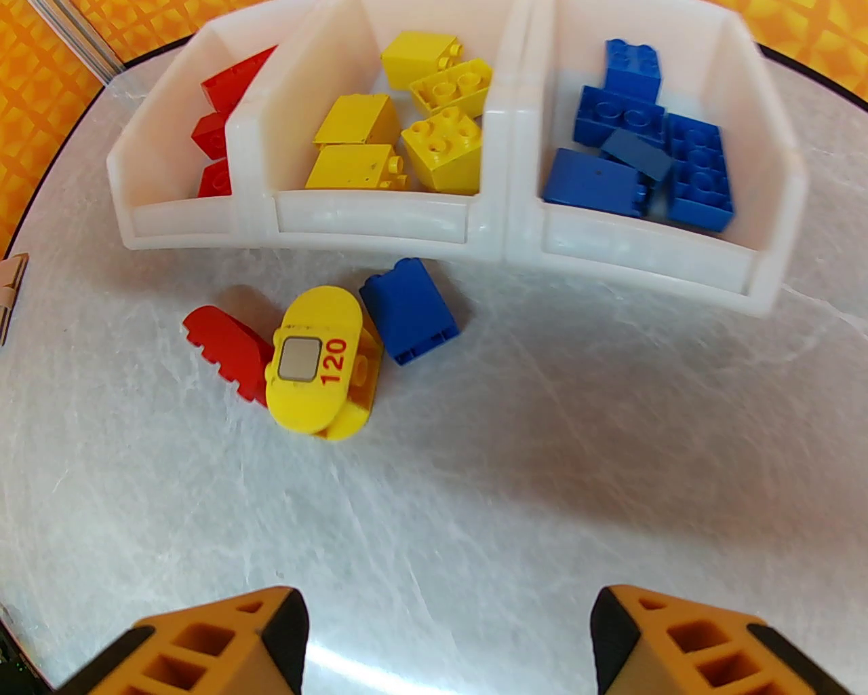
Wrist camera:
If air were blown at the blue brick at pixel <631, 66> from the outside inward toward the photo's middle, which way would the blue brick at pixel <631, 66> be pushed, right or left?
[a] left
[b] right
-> [a]
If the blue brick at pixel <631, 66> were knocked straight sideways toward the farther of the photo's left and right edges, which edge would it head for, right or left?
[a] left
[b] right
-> [a]
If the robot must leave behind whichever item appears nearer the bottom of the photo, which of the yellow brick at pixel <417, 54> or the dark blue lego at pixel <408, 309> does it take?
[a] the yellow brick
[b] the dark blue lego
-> [a]
